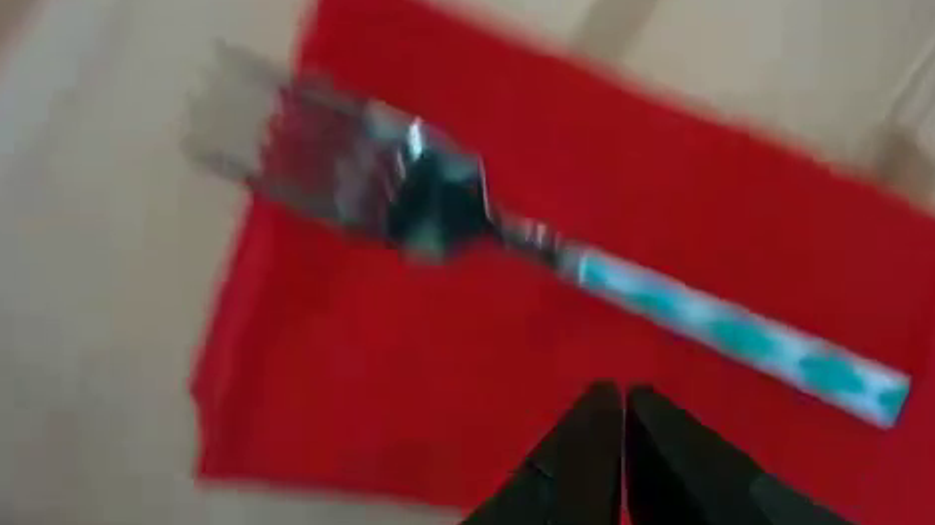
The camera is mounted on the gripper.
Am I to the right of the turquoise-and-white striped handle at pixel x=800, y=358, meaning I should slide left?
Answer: No.
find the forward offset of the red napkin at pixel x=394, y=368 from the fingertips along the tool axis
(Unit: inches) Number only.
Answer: 2.1
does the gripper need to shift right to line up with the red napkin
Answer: No.
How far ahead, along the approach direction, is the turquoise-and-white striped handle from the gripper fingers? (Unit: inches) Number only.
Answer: 3.7
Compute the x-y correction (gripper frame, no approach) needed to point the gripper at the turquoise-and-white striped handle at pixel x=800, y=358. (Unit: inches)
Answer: 2.6 to the right; 1.4 down
